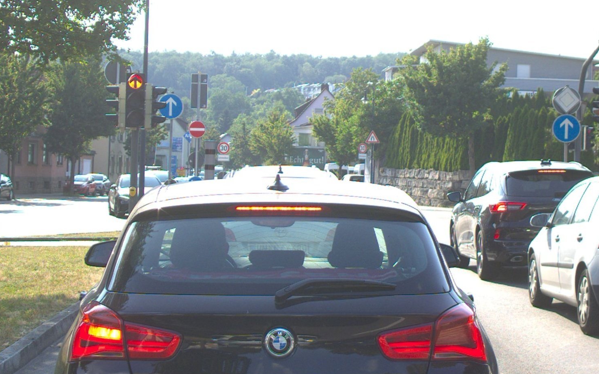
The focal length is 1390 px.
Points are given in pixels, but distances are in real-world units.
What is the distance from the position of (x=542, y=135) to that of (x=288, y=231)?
54197 millimetres

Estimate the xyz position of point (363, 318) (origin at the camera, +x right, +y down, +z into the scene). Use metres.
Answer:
(0.23, 0.46, 4.94)

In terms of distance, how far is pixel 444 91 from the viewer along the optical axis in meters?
61.2

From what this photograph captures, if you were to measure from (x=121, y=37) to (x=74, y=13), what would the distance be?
30.7 inches

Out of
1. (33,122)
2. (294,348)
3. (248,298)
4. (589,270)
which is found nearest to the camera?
(294,348)

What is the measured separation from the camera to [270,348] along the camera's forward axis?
16.0 feet

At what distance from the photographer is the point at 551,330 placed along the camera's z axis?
42.9 feet

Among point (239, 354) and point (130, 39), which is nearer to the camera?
point (239, 354)

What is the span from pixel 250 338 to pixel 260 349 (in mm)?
58

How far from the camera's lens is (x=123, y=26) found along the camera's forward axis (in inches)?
685

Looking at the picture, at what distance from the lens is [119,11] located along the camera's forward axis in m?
16.6

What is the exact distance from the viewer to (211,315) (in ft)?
16.2

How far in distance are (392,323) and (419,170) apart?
233ft

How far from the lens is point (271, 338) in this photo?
4.86m

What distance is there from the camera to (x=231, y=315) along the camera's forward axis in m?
4.93

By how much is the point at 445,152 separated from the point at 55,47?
55.2 m

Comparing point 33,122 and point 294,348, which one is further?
point 33,122

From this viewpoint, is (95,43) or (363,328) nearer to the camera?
(363,328)

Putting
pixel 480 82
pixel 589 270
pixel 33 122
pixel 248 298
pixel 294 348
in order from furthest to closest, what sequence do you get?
pixel 33 122 > pixel 480 82 > pixel 589 270 > pixel 248 298 > pixel 294 348

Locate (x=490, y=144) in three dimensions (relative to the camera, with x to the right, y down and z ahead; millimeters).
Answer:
(8964, -1986, 65285)

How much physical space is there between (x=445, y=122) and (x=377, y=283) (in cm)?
5699

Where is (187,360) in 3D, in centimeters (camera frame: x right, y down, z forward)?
(-39, 60, 486)

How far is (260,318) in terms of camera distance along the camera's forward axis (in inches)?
191
